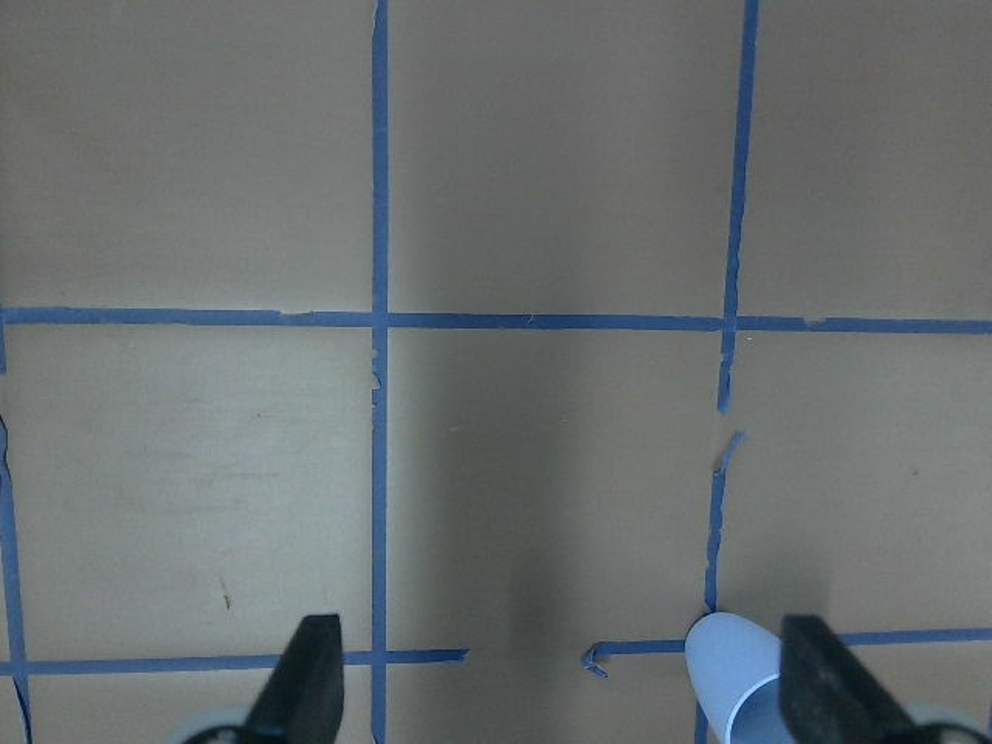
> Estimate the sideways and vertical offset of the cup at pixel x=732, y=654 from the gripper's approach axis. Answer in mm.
right by 138 millimetres and down by 156 millimetres
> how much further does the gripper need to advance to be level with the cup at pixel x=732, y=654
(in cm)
about 29.0 centimetres
